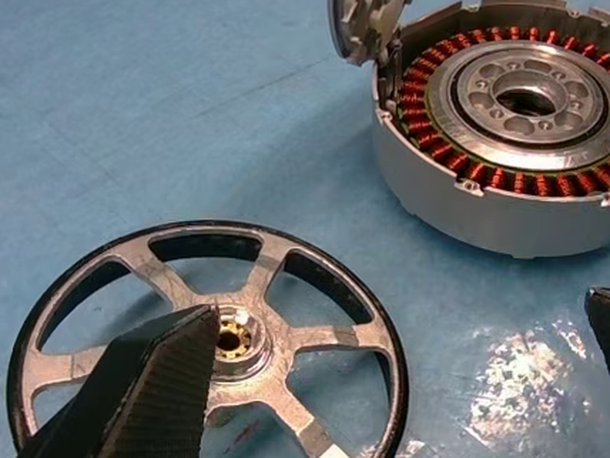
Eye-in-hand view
Looking through the camera, the spot at pixel (298, 63) is about 22.1 cm away.
The range from the camera to the spot at pixel (210, 7) is 24.5 cm.
The depth at the spot at pixel (167, 97) is 21.3 cm.
The camera is separated from the spot at pixel (171, 454) by 8.2 cm.
distance from the spot at pixel (167, 97) to the spot at pixel (285, 131) is roughly 4.8 cm
